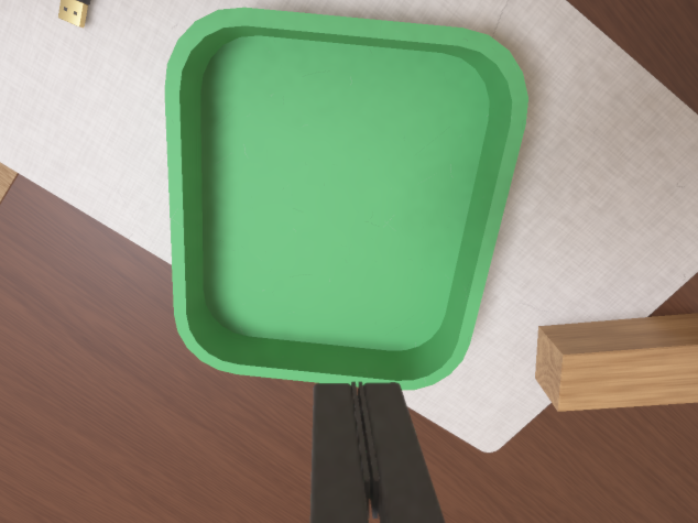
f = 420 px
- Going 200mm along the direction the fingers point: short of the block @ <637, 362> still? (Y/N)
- N.
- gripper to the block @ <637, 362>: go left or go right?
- Right.
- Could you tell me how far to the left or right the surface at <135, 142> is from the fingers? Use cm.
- 12.2cm to the left.
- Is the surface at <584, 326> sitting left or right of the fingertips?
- Right.
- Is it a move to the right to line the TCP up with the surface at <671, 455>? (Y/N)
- Y.
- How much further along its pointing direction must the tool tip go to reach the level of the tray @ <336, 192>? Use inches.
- 5.8in.
